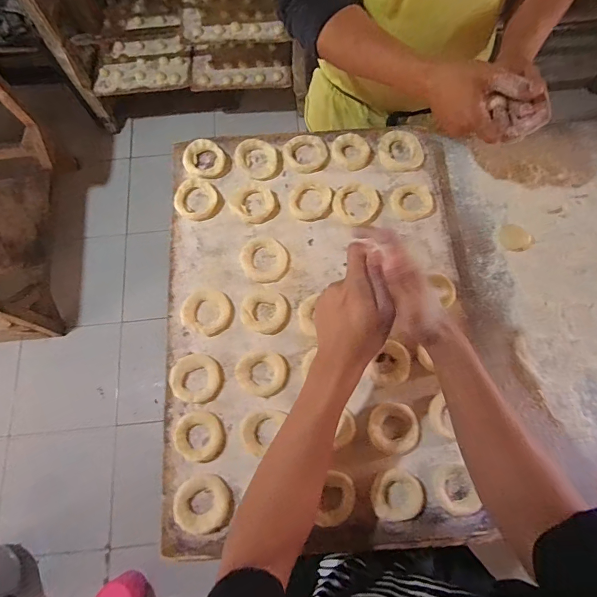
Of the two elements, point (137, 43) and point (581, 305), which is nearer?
point (581, 305)

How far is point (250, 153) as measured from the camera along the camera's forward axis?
1.990 ft

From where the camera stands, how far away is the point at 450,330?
0.391m

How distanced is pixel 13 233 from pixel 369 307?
1.660 m

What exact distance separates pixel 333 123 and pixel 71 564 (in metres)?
1.580

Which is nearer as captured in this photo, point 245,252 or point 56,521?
point 245,252

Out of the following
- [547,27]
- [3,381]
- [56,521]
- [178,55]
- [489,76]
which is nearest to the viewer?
[489,76]

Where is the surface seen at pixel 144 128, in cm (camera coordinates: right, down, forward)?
(-75.6, -83.5, 183.1)

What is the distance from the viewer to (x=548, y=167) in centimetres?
64.3

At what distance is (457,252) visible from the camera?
2.003 feet

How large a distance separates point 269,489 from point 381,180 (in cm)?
47.3

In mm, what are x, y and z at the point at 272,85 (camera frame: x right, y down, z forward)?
(-111, -897, 1571)

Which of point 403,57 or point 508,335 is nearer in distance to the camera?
point 403,57

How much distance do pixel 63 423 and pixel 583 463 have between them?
1621 mm

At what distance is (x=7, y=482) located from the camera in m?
1.356

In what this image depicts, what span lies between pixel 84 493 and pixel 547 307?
156.9 centimetres

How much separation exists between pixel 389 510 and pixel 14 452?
1.535 metres

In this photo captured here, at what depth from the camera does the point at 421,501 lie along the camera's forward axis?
462 mm

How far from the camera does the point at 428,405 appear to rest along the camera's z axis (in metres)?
0.493

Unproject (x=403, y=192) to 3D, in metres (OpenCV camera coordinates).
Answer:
(0.166, -0.167, 0.586)

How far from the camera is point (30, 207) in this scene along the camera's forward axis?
151.5cm

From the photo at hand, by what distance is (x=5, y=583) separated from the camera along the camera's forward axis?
1092mm

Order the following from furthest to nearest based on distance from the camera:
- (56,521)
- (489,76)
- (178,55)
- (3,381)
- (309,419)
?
(178,55), (3,381), (56,521), (489,76), (309,419)
